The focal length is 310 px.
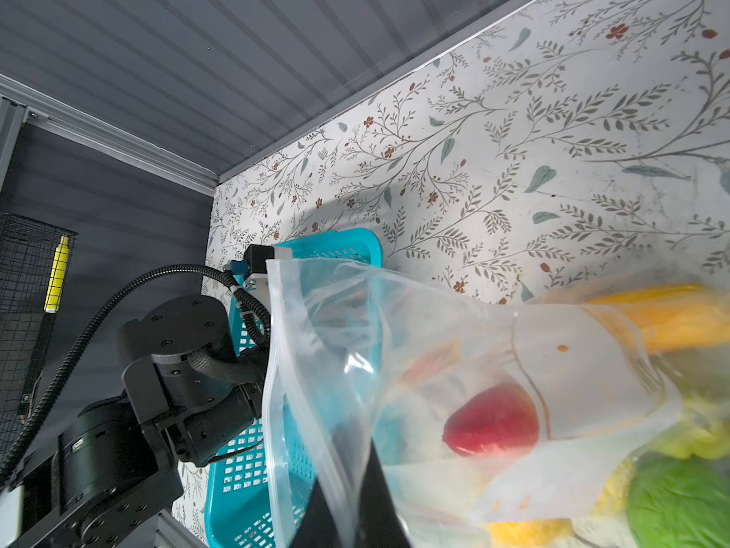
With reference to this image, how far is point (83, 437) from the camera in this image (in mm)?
207

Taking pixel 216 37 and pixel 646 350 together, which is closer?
pixel 646 350

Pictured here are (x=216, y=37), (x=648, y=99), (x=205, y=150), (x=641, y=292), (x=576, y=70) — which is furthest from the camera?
(x=205, y=150)

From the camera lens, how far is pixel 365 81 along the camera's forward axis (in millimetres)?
517

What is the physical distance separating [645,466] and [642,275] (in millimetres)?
138

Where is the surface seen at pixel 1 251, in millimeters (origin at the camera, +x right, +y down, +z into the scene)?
(-627, -36, 500)

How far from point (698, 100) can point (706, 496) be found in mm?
272

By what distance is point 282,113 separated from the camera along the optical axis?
599mm

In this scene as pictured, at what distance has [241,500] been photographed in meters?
0.415

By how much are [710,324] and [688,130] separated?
157mm

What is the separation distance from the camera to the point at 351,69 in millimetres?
499

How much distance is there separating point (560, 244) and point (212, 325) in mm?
311

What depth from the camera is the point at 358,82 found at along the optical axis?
0.522 m

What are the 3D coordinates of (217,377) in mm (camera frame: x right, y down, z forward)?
(-99, 65, 202)

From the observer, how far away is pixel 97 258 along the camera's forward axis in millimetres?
617

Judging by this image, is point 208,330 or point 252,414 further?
point 252,414

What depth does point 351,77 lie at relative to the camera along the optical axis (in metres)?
0.515

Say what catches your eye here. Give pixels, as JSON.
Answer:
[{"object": "zipper", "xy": [273, 361]}, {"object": "white label", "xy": [583, 370]}]
